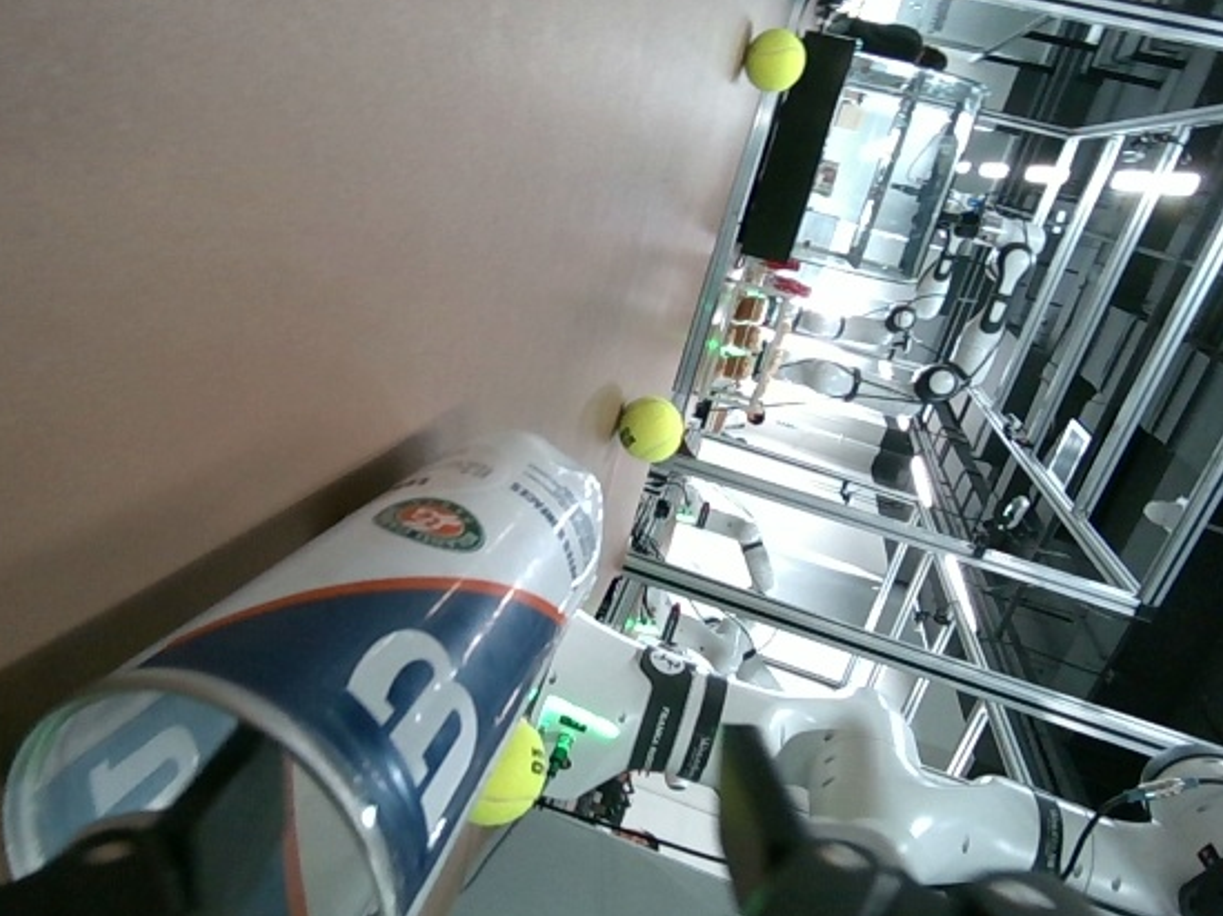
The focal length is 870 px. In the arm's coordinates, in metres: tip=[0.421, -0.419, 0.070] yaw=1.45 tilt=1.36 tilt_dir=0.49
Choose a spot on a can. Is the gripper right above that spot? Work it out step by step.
Can: at (388, 652)
Going straight down, the gripper lands at: (435, 756)
Error right in the image ≈ 0.014 m (as if seen from straight overhead; perspective puts the point's pixel left of the landing spot)
Error up in the image ≈ 0.008 m
Image right, in the arm's axes = (cos(yaw), sin(yaw)) = (cos(1.45), sin(1.45)) = (0.121, 0.993)
Image up, in the arm's axes = (-sin(yaw), cos(yaw)) = (-0.993, 0.121)
Move = error right × image right + error up × image up = 0.014 × (0.121, 0.993) + 0.008 × (-0.993, 0.121) = (-0.006, 0.015) m
Goal = tip + move = (0.421, -0.419) + (-0.006, 0.015) = (0.415, -0.404) m
Distance to move = √((-0.006)² + 0.015²) = 0.016 m
Lined up (within 0.02 m)? 0.016 < 0.02, so yes
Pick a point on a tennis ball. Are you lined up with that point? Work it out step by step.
Tennis ball: at (516, 781)
Going straight down, the gripper lands at: (435, 756)
Error right in the image ≈ 0.057 m
Error up in the image ≈ -0.342 m
Image right, in the arm's axes = (cos(yaw), sin(yaw)) = (cos(1.45), sin(1.45)) = (0.121, 0.993)
Image up, in the arm's axes = (-sin(yaw), cos(yaw)) = (-0.993, 0.121)
Move = error right × image right + error up × image up = 0.057 × (0.121, 0.993) + (-0.342) × (-0.993, 0.121) = (0.347, 0.015) m
Goal = tip + move = (0.421, -0.419) + (0.347, 0.015) = (0.768, -0.404) m
Distance to move = √(0.347² + 0.015²) = 0.347 m
Lined up (within 0.02 m)? 0.347 ≥ 0.02, so no
